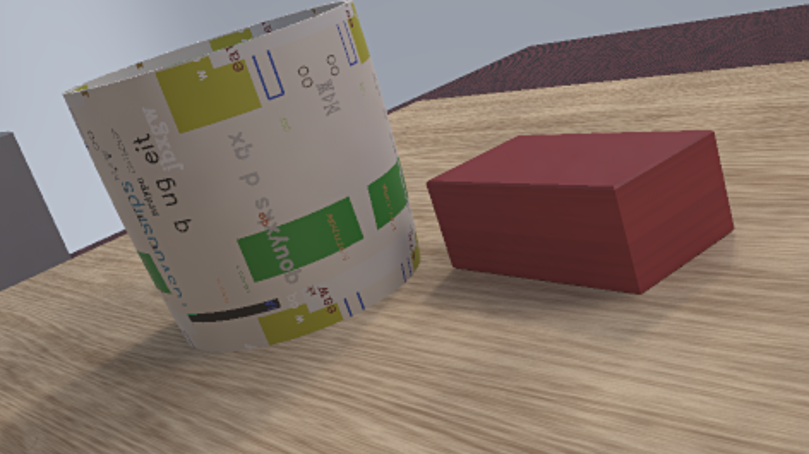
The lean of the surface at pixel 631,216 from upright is 1 degree.
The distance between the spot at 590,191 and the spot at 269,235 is 0.110 meters.
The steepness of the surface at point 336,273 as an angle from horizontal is 84 degrees.
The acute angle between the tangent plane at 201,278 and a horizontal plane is 86 degrees.
